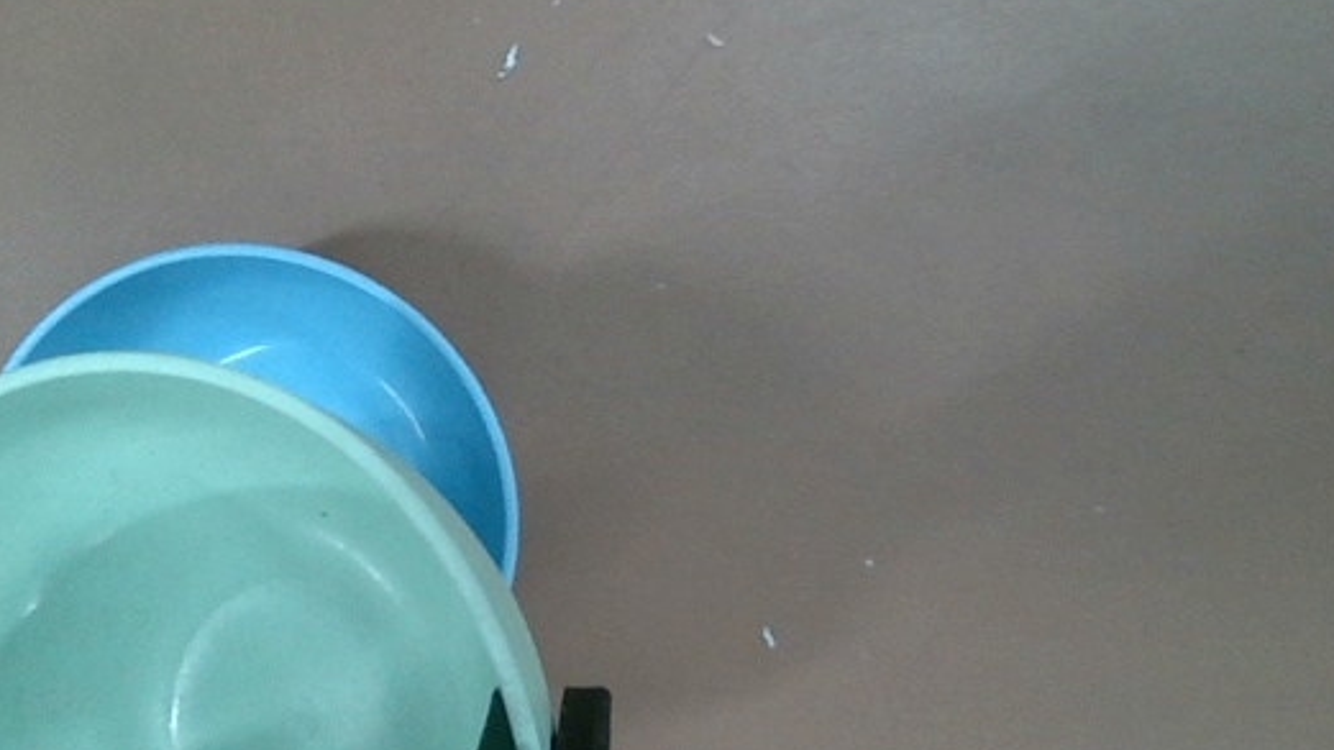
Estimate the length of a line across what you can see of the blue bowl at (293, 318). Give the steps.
Real size ≈ 10.7 cm
Edge pixels: (91, 282), (509, 457)
Apparent size = √((509 - 91)² + (457 - 282)²) = 453 px
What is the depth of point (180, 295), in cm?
24.7
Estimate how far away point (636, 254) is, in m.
0.292
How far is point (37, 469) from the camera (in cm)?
16.2
